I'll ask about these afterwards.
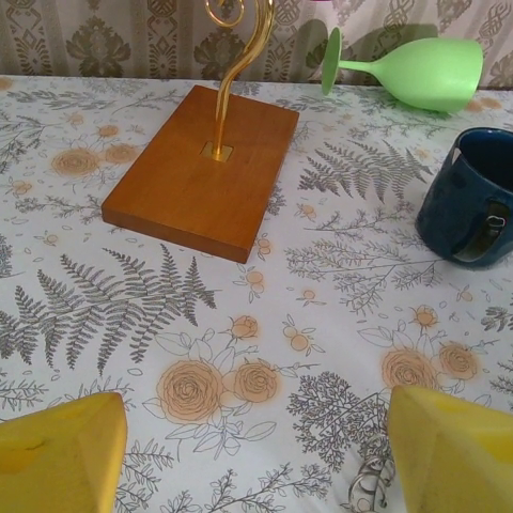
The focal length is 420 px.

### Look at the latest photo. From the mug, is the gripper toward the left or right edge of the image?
left

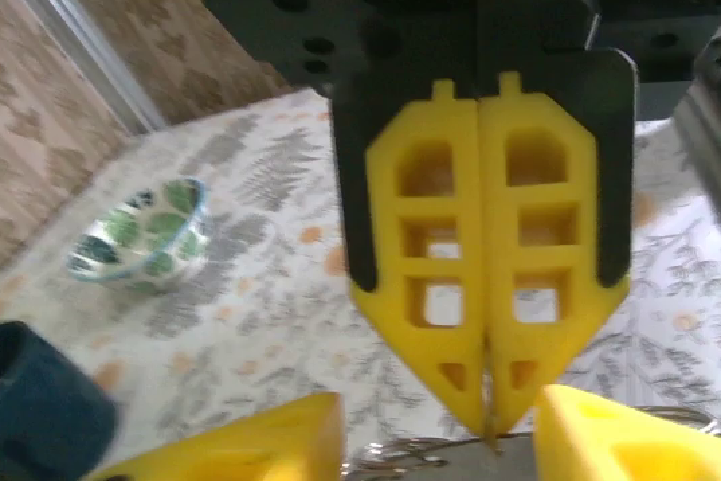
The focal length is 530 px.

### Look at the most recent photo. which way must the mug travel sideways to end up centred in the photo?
right

